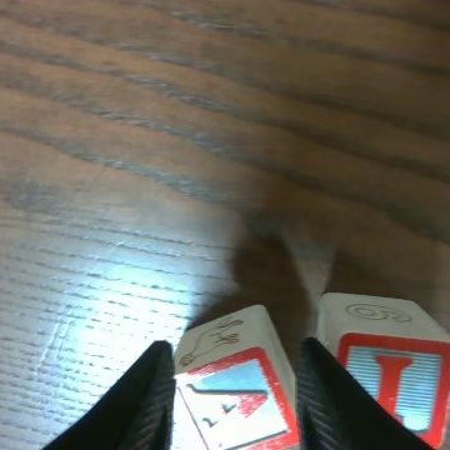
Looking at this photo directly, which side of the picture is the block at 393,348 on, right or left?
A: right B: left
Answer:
A
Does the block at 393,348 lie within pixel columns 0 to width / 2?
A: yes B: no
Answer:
B
